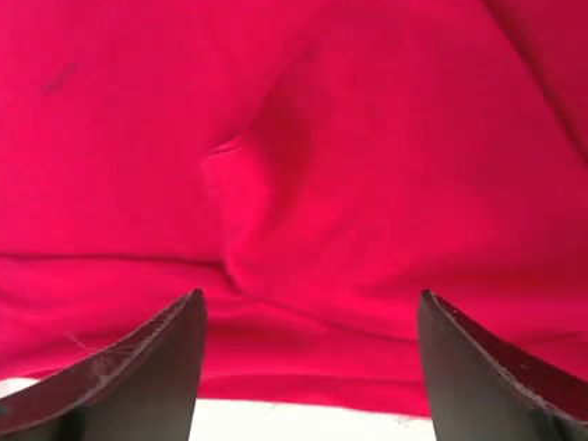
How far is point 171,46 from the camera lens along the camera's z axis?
10.51 inches

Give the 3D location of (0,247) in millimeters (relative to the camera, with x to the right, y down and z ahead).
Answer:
(-215, 20, 407)

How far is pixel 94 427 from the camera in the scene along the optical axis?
2.94 inches

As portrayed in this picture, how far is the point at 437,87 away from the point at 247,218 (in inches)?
4.49

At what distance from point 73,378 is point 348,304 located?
17.8 centimetres

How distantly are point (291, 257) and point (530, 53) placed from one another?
5.42 inches

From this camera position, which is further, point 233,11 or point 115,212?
point 115,212

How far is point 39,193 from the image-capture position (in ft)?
1.18

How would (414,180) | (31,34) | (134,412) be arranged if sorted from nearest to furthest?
(134,412)
(414,180)
(31,34)

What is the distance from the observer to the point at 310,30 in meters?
0.22

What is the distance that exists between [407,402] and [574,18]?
17.6 cm

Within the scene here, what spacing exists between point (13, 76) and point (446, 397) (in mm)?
329

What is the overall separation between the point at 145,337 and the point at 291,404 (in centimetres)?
20.4

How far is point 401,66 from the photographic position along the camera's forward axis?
0.21m

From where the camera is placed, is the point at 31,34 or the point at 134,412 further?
the point at 31,34

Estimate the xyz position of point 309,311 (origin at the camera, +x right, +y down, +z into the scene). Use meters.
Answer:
(0.008, 0.045, 0.270)

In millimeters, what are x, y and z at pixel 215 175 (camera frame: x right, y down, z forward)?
(-39, -22, 274)

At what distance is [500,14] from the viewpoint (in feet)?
0.60

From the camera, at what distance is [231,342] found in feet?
1.00

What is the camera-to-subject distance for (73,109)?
0.32 m

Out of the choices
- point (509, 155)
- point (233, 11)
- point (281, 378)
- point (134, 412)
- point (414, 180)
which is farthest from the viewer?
point (281, 378)

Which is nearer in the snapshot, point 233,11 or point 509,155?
point 509,155

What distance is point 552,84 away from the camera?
182 millimetres
